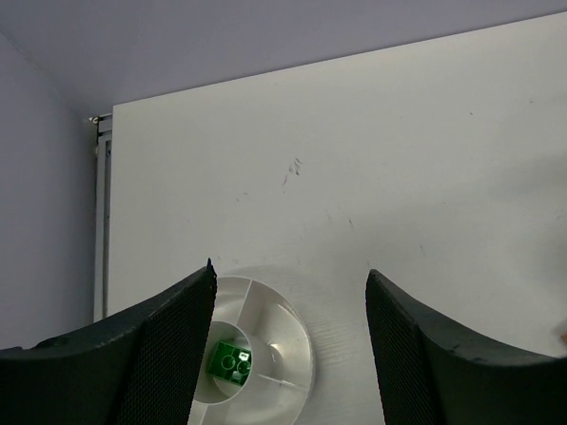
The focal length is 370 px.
Taken left-right from the claw, the green lego is located 0.058 metres left.
The off-center distance of the white round container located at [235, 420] from the gripper centerline is 0.058 metres left.
Looking through the camera, the white round container is about 0.351 metres away.
